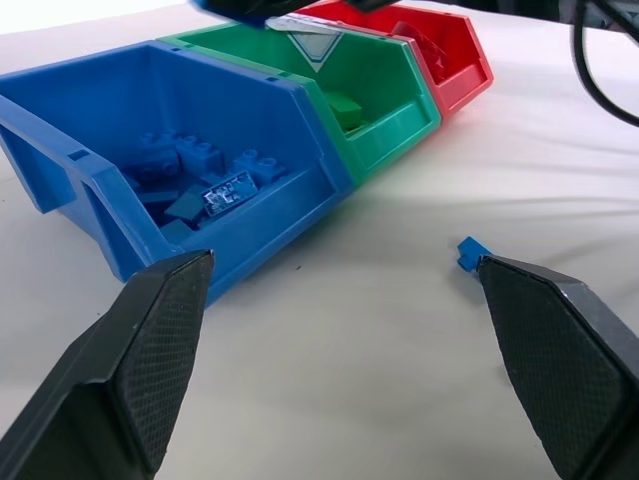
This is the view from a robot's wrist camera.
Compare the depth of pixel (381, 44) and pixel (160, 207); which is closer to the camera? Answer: Pixel (160, 207).
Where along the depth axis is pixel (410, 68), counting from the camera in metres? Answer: 0.293 m.
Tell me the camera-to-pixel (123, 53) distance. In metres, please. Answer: 0.247 m.
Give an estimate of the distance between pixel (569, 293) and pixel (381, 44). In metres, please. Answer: 0.280 m.
